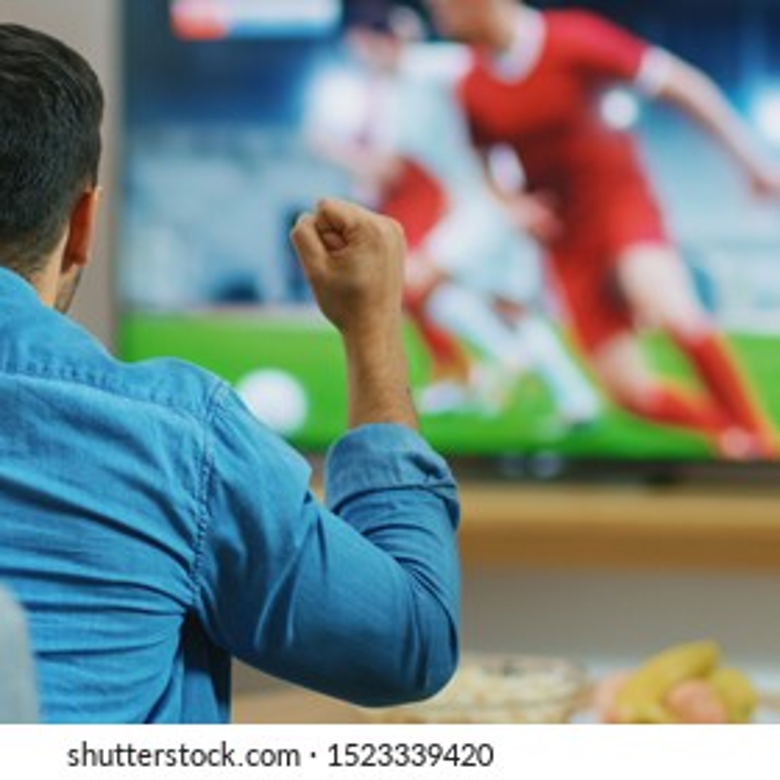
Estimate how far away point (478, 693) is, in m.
3.749
